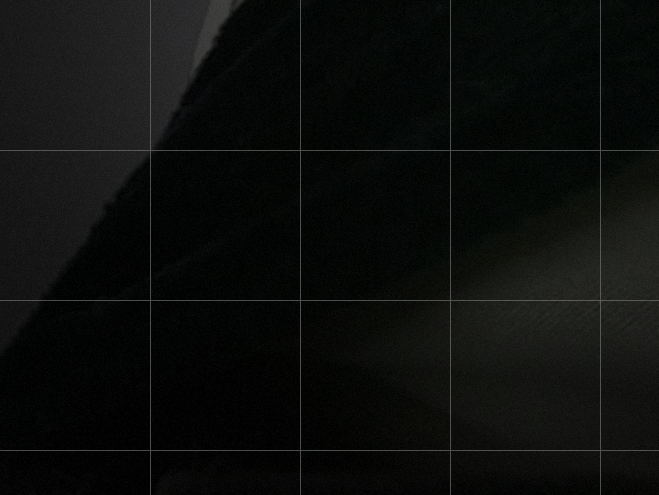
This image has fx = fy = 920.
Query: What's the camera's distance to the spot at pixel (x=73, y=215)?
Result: Depth: 0.692 m.
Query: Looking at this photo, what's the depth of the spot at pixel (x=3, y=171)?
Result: 0.669 m or so.
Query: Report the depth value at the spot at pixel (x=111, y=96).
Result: 0.675 m from the camera.
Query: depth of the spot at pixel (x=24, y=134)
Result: The depth is 0.665 m.
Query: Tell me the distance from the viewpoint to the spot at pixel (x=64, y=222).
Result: Looks like 0.691 m.
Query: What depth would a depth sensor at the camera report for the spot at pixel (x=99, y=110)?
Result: The spot at pixel (x=99, y=110) sits about 0.676 m away.
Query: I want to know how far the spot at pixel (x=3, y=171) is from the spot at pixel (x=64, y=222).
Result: About 0.061 m.
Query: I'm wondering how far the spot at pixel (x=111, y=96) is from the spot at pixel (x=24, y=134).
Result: Estimated: 0.071 m.
